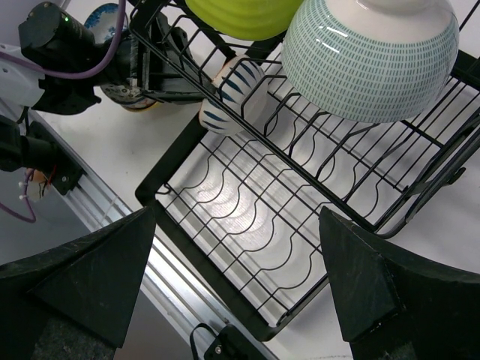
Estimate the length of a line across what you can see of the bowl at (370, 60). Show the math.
Physical span ≈ 10.1 cm
Opposite edges: (282, 61), (454, 61)
Span in the image = 454 - 282 = 172 px
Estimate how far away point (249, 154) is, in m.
0.446
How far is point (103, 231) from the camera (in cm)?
10.9
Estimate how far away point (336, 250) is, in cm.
11.9
